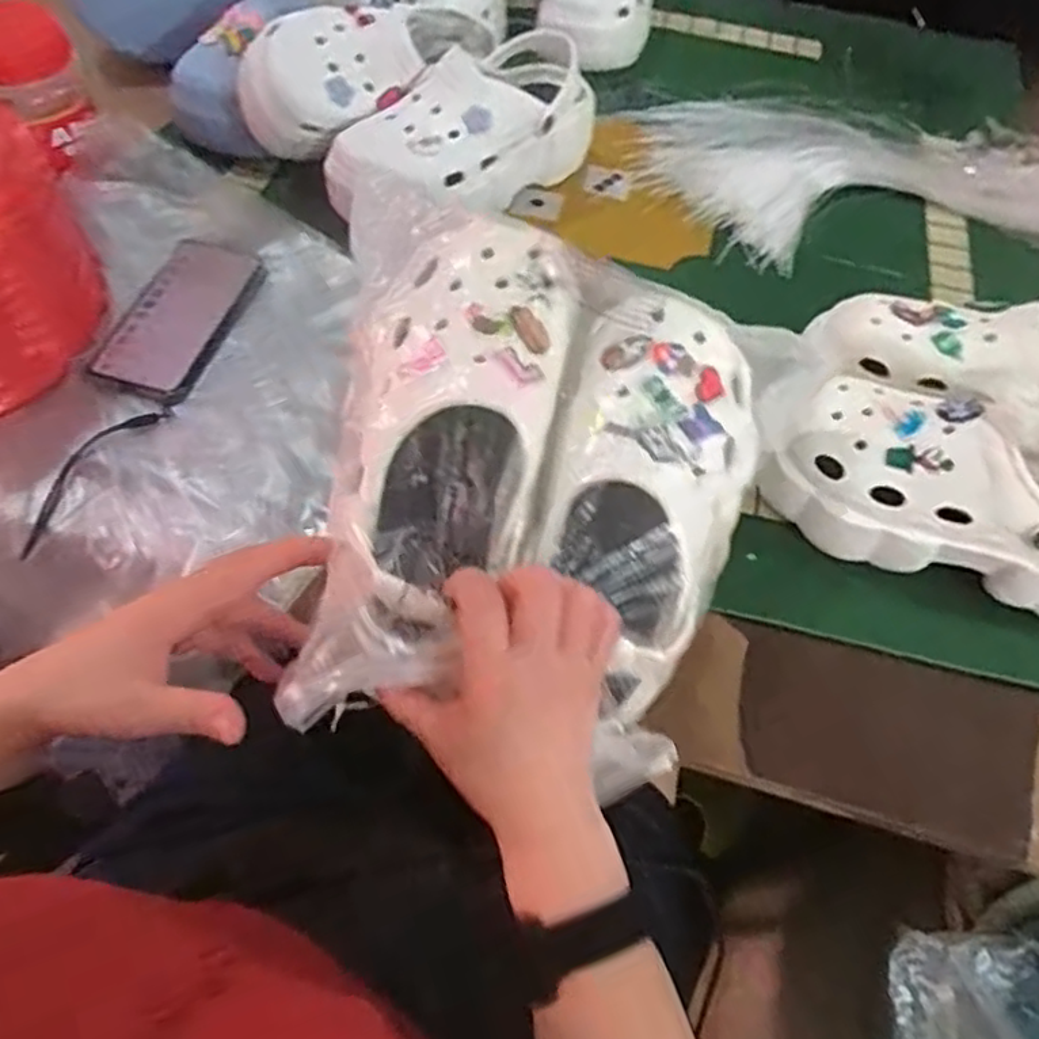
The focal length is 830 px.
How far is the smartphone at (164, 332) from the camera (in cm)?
66.2
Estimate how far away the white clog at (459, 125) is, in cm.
73.6
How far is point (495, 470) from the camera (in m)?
0.395
